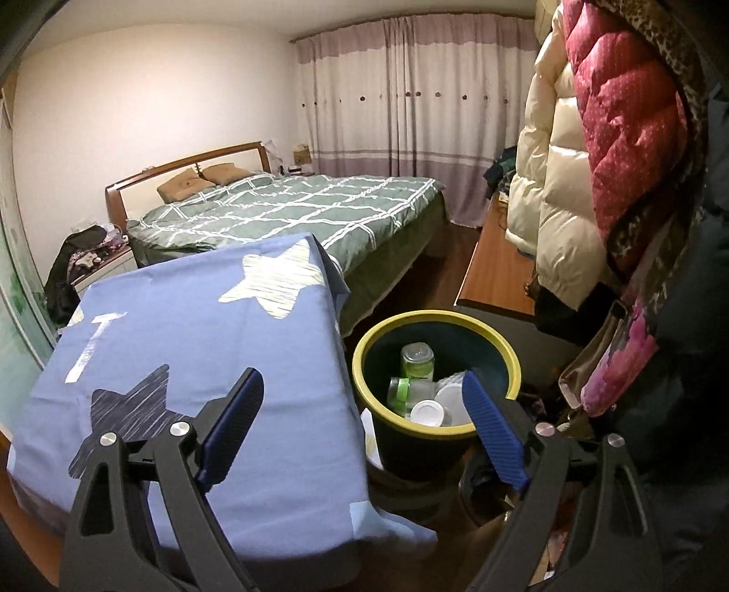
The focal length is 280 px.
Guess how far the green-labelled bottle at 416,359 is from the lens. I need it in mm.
440 millimetres
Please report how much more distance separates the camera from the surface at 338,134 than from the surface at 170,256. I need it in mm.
1714 millimetres
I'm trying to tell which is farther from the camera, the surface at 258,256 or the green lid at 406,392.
the surface at 258,256
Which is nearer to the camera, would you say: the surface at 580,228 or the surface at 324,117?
the surface at 580,228
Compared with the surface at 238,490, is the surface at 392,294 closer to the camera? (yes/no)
no
